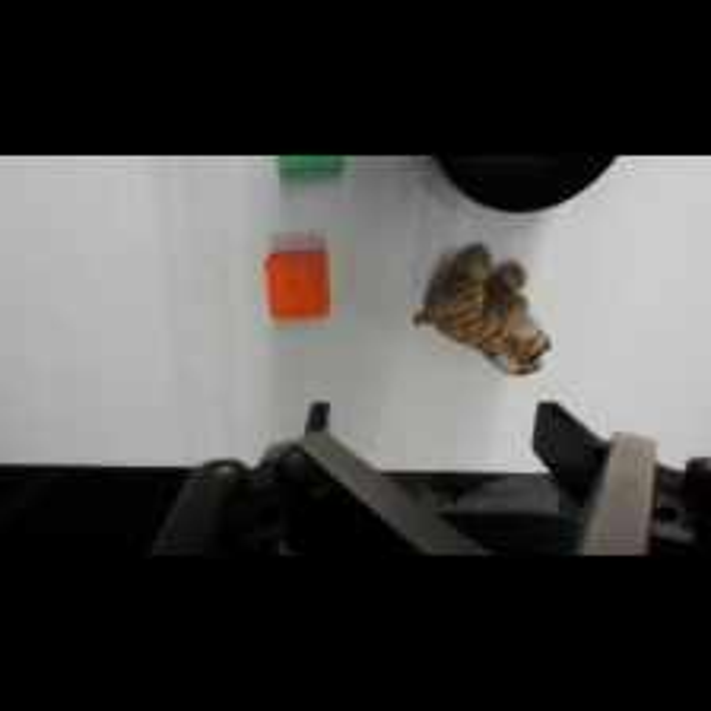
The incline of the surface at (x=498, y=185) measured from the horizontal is 58 degrees.
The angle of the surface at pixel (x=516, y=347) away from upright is 80 degrees.
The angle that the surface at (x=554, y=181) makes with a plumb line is 26 degrees.
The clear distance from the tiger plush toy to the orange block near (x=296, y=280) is 9.6 cm.
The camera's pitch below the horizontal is 68 degrees.
